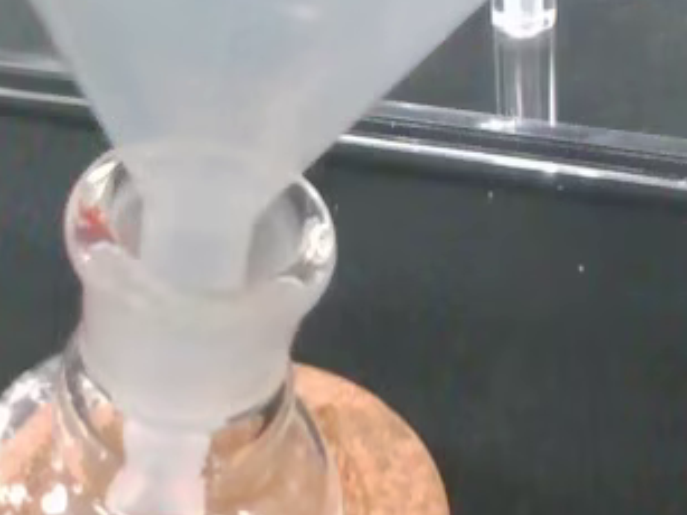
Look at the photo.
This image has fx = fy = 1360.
Which has the lower depth value, the spot at (x=509, y=200) or the spot at (x=497, y=439)?
A: the spot at (x=497, y=439)
B: the spot at (x=509, y=200)

A

Is the spot at (x=535, y=381) in excess of 50 cm from the lens?
A: Yes
B: No

B

distance camera the spot at (x=645, y=415)
A: 114.8 cm
B: 52.5 cm
C: 251.3 cm
D: 24.0 cm

D

Camera-to-spot at (x=553, y=207) range?
A: 17.8 cm
B: 29.4 cm
C: 10.7 cm

B

Quick one: depth of the spot at (x=560, y=457)?
A: 23.4 cm
B: 13.2 cm

A

Estimate the distance that separates the spot at (x=509, y=200) and the spot at (x=497, y=439).
A: 7.4 cm
B: 1.4 cm
C: 4.3 cm
D: 2.5 cm

A

please estimate depth for the spot at (x=386, y=390)
A: 106.4 cm
B: 51.9 cm
C: 25.3 cm
D: 12.3 cm

C

